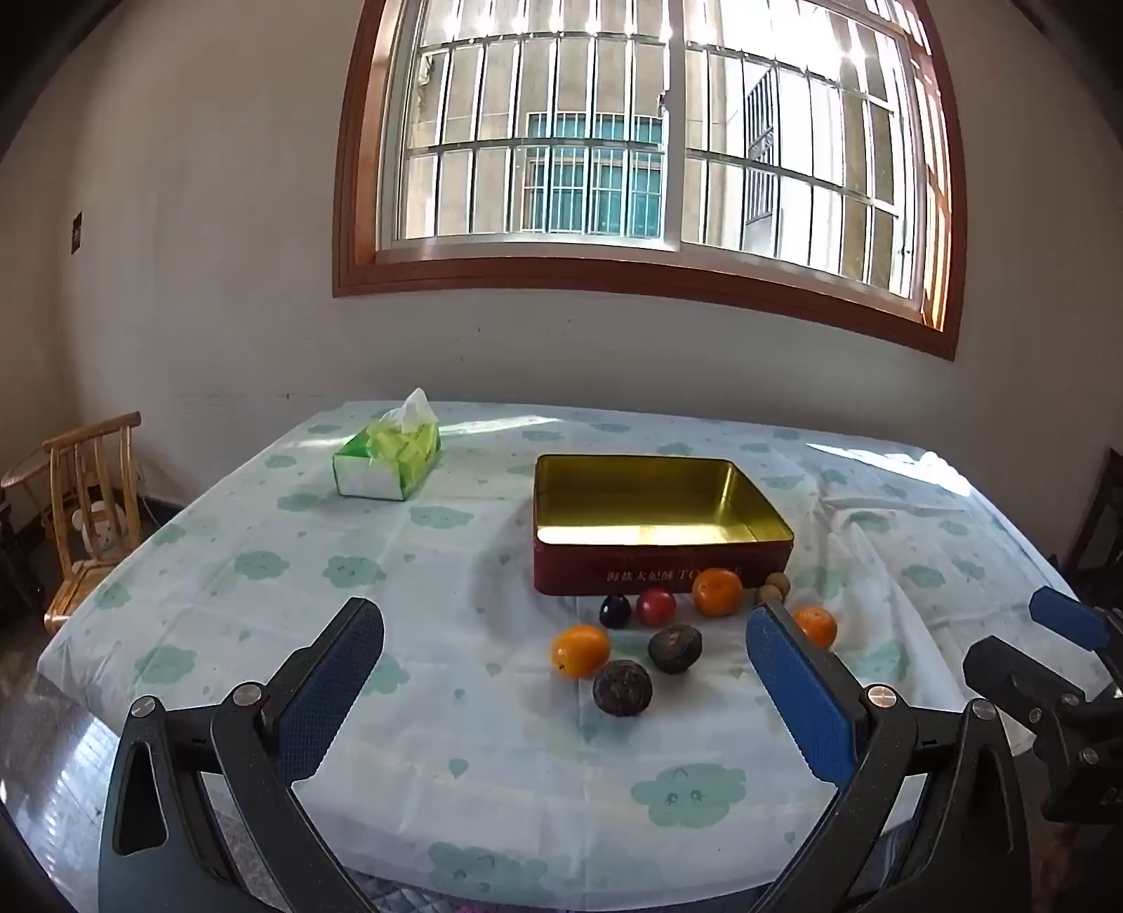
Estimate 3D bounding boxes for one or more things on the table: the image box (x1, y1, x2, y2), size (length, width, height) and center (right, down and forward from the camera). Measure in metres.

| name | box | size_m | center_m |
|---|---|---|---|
| dark brown round fruit | [592, 659, 653, 717] | [0.034, 0.030, 0.024] | [0.039, 0.150, 0.243] |

